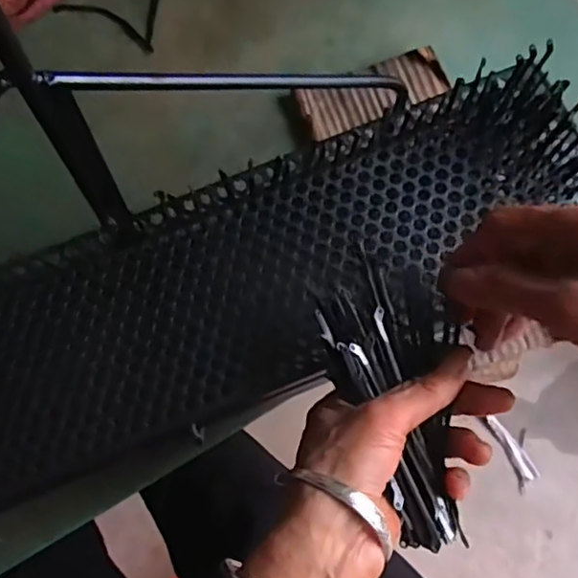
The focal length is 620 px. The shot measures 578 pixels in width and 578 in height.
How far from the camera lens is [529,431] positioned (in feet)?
3.40

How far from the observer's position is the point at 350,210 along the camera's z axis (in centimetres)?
39.9

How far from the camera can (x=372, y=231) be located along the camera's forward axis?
396 millimetres

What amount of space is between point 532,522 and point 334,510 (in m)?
0.86

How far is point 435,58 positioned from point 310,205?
21.2 cm

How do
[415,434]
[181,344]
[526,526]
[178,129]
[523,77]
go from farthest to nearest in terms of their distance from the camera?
[526,526]
[178,129]
[523,77]
[181,344]
[415,434]

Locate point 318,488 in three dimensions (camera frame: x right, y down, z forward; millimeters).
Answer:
(12, 88, 269)

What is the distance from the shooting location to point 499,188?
1.338 ft

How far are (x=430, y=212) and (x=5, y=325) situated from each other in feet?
0.90

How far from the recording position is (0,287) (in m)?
0.37

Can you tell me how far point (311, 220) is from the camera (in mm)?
395

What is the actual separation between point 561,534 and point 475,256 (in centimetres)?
84.7

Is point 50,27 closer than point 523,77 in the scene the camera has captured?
No

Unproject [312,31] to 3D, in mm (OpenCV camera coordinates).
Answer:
(18, -218, 540)

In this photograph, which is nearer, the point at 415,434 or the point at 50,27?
the point at 415,434

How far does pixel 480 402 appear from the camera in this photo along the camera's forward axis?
0.32 meters

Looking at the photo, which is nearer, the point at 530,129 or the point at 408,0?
the point at 530,129

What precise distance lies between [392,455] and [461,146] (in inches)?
8.60

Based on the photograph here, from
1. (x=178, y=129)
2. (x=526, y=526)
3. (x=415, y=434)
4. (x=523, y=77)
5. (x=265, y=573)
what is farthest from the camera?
(x=526, y=526)

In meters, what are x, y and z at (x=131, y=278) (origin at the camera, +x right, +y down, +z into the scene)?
(-0.099, -0.006, 0.379)

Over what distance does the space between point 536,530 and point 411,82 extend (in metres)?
0.78

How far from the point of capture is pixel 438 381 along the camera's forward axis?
0.32 meters

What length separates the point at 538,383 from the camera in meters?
1.06
